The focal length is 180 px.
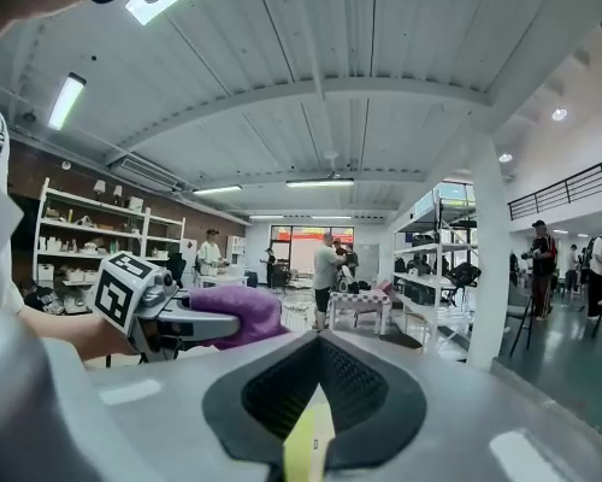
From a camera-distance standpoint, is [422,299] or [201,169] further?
[201,169]

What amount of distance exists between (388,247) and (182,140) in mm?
5043

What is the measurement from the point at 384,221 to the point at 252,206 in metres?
3.67

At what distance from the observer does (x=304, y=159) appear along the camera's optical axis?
2951mm

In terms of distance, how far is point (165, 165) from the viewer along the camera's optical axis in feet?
10.08

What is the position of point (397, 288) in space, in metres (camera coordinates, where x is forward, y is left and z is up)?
(3.346, -1.970, -0.986)

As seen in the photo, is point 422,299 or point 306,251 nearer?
point 422,299

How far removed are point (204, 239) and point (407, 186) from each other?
17.880 feet

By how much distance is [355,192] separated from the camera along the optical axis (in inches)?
159.44

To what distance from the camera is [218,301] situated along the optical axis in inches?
8.96

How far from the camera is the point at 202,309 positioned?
0.730ft

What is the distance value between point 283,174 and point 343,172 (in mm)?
1163

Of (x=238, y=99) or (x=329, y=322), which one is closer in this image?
(x=238, y=99)

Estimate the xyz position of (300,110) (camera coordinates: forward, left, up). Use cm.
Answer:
(184.1, 3.5, 150.7)

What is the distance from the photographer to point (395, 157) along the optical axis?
2483 mm

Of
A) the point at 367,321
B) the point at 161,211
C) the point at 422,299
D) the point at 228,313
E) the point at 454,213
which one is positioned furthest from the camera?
the point at 161,211

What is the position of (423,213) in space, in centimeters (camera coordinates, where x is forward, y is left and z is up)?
(194.2, -150.1, 33.9)

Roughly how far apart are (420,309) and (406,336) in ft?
1.74

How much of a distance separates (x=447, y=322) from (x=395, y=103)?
2382 mm

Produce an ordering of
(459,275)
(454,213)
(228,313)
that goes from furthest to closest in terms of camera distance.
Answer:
(454,213) > (459,275) > (228,313)

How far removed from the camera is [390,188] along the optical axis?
11.966ft

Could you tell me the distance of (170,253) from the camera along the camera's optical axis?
397.0cm

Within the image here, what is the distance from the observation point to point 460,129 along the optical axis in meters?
1.50
